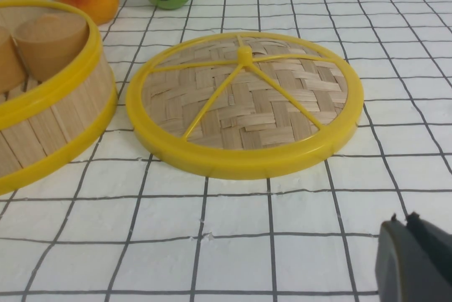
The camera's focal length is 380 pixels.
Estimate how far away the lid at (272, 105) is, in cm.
34.6
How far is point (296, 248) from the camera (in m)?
0.257
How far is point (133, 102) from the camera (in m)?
0.353
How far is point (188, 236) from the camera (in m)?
0.266
